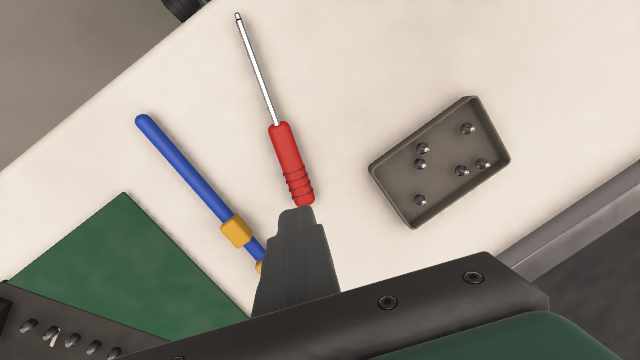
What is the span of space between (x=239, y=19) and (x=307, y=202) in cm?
20.7

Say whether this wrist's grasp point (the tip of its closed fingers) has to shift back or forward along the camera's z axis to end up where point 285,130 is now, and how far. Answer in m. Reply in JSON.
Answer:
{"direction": "forward", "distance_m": 0.127}

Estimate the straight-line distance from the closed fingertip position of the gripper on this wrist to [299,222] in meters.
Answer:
0.030

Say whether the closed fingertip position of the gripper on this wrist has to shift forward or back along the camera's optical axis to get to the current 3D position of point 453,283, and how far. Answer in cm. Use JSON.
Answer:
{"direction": "back", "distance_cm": 11.8}

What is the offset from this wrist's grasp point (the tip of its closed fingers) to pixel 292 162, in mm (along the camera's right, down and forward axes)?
(-18, -49, 136)

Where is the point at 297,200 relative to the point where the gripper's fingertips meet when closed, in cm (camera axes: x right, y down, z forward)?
(-1.3, -0.5, 14.7)

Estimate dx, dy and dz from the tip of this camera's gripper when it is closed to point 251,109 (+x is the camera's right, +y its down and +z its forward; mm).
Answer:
(-65, -110, 137)

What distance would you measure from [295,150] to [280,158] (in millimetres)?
19

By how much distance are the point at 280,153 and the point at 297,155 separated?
19mm

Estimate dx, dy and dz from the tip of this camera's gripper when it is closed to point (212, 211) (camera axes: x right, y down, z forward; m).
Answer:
(-0.114, 0.008, 0.148)

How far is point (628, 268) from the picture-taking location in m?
0.397

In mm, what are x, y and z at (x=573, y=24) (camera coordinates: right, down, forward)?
(301, -184, 330)

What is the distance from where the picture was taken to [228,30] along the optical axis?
299 mm

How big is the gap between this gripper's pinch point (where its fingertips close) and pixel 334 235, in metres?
0.191

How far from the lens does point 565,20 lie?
32.8 centimetres

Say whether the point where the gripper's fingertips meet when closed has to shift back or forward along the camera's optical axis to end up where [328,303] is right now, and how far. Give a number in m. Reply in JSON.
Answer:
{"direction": "back", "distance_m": 0.114}

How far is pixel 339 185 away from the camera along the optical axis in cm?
35.1

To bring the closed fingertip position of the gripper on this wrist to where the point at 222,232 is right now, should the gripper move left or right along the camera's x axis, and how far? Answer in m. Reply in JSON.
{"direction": "left", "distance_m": 0.101}

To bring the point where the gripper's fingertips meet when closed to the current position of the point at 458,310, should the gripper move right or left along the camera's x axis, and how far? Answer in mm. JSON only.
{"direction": "right", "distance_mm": 42}

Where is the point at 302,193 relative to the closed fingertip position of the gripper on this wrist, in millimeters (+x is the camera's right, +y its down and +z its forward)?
(-7, -13, 145)
